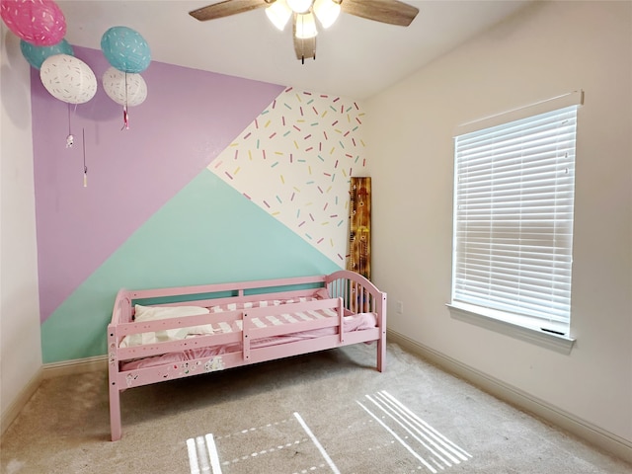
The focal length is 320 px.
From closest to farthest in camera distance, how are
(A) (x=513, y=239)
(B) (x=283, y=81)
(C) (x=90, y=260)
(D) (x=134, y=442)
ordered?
(D) (x=134, y=442) < (A) (x=513, y=239) < (C) (x=90, y=260) < (B) (x=283, y=81)

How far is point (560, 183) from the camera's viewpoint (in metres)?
1.86

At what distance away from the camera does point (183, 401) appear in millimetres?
2104

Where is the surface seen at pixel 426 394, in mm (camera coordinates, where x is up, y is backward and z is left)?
(-1078, -2191, -754)

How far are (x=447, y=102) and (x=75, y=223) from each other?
119 inches

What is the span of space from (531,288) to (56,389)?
3.26 metres

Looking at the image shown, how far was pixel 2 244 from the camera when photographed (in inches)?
73.0

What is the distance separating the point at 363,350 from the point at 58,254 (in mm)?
2592

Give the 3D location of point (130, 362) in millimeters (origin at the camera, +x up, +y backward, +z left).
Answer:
(-725, -1845, 1067)

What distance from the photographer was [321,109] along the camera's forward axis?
3.27 meters

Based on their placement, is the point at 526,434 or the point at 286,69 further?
the point at 286,69

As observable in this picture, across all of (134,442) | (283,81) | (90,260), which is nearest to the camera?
(134,442)

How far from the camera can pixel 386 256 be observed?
10.7ft

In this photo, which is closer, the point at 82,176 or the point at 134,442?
the point at 134,442

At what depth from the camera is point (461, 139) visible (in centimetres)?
245

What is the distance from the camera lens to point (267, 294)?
3.01 meters

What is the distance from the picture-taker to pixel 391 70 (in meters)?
2.77

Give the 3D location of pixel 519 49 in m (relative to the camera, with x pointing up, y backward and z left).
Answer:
(1.18, -2.01, -1.28)

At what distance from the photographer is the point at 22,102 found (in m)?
2.13

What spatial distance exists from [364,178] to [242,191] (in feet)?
4.26

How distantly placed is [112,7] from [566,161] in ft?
9.34

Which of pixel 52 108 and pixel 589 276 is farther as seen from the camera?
pixel 52 108

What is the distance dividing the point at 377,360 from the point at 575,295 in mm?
1388
